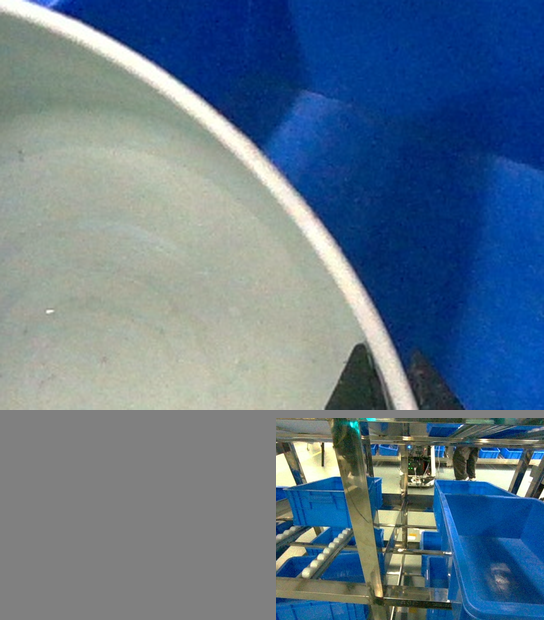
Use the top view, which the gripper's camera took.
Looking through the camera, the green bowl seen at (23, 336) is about 12 centimetres away.
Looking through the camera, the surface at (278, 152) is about 53 centimetres away.
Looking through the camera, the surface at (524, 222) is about 50 centimetres away.
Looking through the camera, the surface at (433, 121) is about 56 centimetres away.
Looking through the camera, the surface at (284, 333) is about 10 centimetres away.
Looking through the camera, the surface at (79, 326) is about 12 centimetres away.
